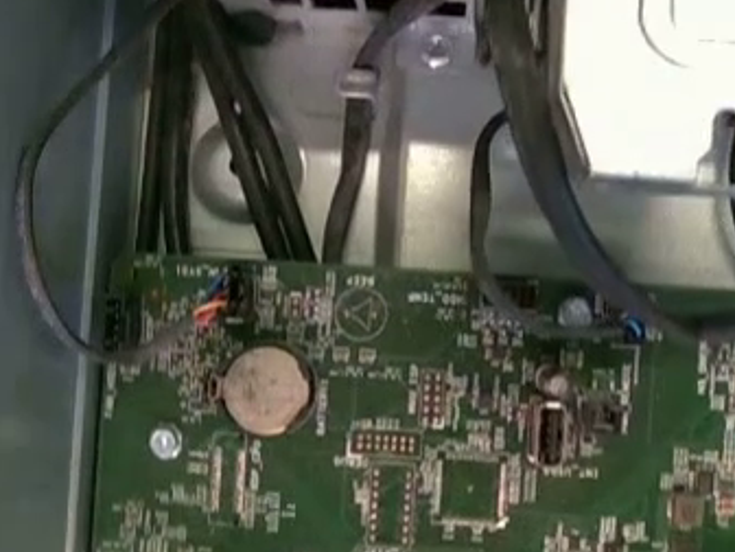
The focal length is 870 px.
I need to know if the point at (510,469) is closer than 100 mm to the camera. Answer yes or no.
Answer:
No
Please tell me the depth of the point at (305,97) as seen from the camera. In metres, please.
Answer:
0.228 m
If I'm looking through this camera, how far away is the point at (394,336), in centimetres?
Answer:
20.5 cm
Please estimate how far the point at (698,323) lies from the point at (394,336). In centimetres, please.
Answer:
6.9 cm
